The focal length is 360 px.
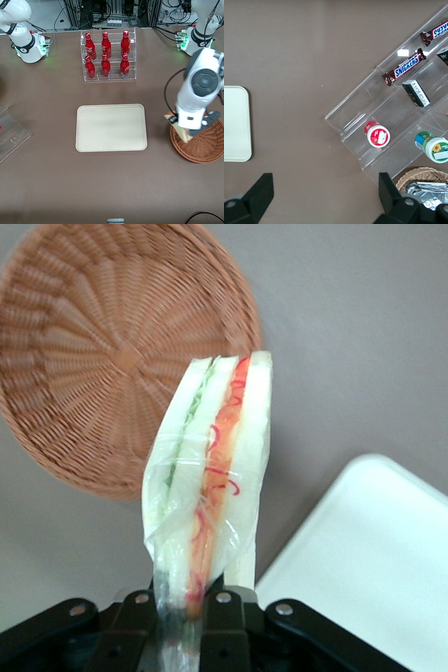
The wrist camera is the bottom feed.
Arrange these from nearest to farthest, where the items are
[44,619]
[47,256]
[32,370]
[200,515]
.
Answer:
1. [44,619]
2. [200,515]
3. [47,256]
4. [32,370]

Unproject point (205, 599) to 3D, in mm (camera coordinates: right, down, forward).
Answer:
(-6, 50, 117)

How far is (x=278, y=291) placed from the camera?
14.90 inches

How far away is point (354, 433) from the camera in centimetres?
39.2

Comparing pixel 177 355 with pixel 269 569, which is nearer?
pixel 177 355

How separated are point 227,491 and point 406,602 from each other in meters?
0.377

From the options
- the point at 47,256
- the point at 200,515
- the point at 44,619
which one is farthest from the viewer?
the point at 47,256

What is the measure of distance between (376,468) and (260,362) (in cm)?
26.3

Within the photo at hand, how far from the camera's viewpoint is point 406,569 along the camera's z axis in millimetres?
404

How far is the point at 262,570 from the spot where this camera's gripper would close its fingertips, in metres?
0.294

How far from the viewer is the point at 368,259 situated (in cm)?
36.1

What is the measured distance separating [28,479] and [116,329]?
0.741 ft

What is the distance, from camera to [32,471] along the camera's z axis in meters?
0.457

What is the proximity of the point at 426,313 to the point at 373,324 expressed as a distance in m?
0.050

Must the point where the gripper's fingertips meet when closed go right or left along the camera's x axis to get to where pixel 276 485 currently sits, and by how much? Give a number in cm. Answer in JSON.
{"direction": "right", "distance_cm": 7.4}

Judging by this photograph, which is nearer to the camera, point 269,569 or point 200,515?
point 200,515

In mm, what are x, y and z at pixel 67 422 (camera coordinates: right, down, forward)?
(-185, -30, 426)

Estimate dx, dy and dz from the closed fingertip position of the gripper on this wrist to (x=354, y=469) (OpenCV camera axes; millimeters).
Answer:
(155, -31, 231)

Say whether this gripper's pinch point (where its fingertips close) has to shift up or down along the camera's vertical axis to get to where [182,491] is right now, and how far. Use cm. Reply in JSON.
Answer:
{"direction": "up", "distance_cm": 3.8}

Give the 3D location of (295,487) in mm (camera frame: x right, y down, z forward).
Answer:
(81, 45, 411)

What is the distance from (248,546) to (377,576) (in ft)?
1.114

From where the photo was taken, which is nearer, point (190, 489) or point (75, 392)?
point (190, 489)

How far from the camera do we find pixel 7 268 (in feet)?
1.182

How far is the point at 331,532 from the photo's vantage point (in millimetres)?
411

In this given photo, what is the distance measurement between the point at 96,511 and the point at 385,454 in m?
0.350

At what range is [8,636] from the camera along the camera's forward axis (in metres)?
0.097

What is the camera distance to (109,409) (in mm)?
414
